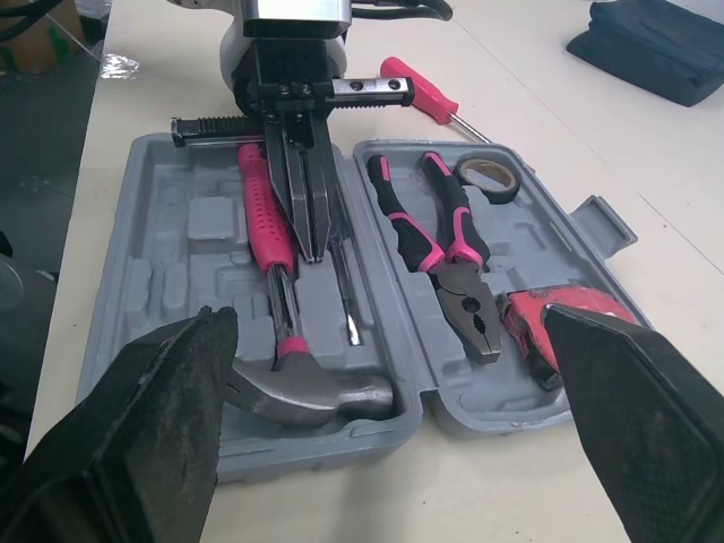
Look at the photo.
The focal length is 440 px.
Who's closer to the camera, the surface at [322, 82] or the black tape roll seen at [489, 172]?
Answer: the surface at [322, 82]
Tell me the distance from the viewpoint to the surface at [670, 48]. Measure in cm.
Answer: roughly 49.1 centimeters
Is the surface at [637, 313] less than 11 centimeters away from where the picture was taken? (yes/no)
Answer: no
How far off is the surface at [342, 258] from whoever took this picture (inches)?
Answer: roughly 8.7 inches
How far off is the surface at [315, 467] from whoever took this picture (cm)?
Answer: roughly 16.1 centimeters
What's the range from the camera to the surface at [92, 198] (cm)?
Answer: roughly 24.0 centimeters
